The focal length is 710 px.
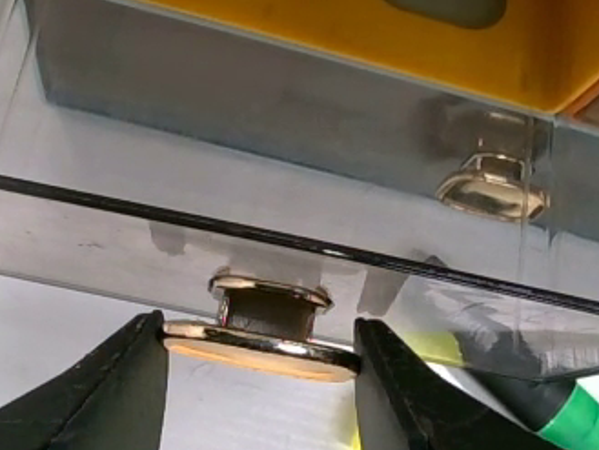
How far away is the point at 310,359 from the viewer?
126 mm

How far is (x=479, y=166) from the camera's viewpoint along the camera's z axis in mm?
246

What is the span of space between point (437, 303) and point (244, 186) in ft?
0.527

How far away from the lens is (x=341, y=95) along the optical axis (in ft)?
0.736

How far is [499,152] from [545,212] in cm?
5.4

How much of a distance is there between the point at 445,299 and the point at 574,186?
152 mm

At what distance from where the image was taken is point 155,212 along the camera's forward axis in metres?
0.107

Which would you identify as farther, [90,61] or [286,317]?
[90,61]

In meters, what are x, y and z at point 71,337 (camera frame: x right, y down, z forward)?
(-0.080, 0.040, 0.247)

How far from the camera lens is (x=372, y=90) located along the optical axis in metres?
0.218

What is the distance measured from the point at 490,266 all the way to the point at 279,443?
0.365ft

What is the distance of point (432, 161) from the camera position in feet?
0.835

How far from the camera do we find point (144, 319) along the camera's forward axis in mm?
139

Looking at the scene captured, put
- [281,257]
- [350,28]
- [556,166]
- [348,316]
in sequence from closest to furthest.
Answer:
[281,257] < [348,316] < [350,28] < [556,166]

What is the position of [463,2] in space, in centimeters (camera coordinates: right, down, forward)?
(4.9, -6.6, 21.6)

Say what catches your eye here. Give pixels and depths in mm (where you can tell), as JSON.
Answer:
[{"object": "gold knob", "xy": [259, 325], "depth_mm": 131}, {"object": "clear drawer", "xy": [244, 173]}]

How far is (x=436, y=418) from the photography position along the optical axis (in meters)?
0.088

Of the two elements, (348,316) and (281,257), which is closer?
(281,257)
